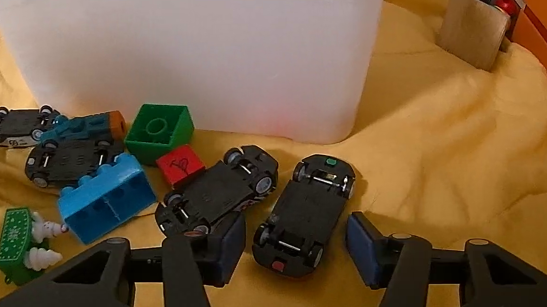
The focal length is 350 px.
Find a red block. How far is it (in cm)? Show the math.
Pixel: (180, 166)
Edges: (163, 176), (197, 155)
Span in the image = sqrt((197 - 163)^2 + (176 - 155)^2) = 40 px
True span: about 2.1 cm
Depth = focal length * true span / span in the image = 350 * 2.1 / 40 = 18.4 cm
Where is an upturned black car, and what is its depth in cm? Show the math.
Pixel: (303, 211)
Edges: (277, 200), (334, 229)
Span in the image = sqrt((334 - 277)^2 + (229 - 200)^2) = 64 px
True span: about 2.9 cm
Depth = focal length * true span / span in the image = 350 * 2.9 / 64 = 15.9 cm
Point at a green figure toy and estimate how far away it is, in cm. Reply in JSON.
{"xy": [24, 237], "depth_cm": 13.0}
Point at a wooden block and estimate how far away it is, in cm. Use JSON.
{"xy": [473, 32], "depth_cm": 28.1}
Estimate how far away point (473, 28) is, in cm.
28.0
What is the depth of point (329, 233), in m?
0.150
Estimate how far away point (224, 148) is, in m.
0.206
